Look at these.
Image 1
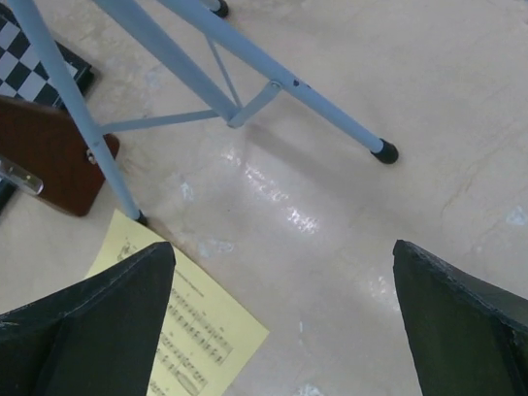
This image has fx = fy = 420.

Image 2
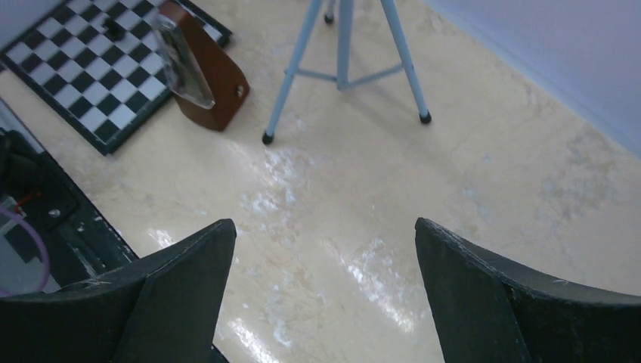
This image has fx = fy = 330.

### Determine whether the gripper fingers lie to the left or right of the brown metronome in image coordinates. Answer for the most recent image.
Right

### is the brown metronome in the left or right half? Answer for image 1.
Left

